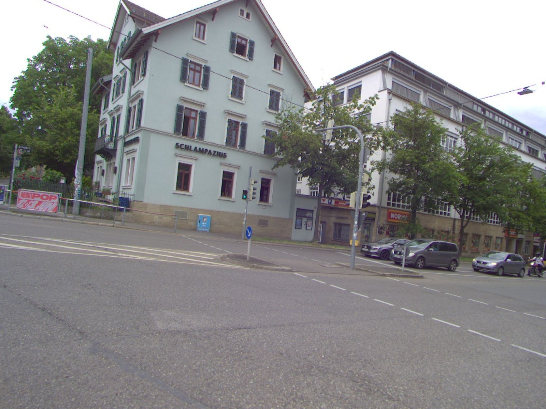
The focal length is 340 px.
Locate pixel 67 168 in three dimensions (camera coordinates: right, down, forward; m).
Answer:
(-21.41, -3.57, 36.67)

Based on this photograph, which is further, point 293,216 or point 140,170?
point 293,216

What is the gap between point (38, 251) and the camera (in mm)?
7996

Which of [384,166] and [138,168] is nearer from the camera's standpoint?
[138,168]

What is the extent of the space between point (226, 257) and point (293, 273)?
2377 millimetres

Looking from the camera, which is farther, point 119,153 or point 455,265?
point 119,153

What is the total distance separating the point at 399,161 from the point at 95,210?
2171 centimetres

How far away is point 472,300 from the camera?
944 cm

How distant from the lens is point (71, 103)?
3806 cm

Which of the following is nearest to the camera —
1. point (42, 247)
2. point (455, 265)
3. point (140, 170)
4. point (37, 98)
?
point (42, 247)

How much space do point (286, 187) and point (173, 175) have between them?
863 centimetres

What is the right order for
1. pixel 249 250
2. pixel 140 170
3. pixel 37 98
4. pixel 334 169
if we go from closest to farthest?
pixel 249 250, pixel 140 170, pixel 334 169, pixel 37 98

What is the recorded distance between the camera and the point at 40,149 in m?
33.4

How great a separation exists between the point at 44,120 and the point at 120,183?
17494 mm

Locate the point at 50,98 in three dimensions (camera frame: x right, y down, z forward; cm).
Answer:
(-2345, -1077, 3741)

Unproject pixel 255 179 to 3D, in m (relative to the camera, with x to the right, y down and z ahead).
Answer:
(-1.25, -1.77, 25.18)

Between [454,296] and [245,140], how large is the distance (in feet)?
58.9

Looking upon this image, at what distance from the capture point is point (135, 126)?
23014mm

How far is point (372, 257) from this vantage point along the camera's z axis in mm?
21250

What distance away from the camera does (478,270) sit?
68.2 ft

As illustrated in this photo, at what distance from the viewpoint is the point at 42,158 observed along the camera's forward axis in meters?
34.1

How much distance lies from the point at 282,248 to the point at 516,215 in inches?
1129

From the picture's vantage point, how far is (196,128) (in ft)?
75.4
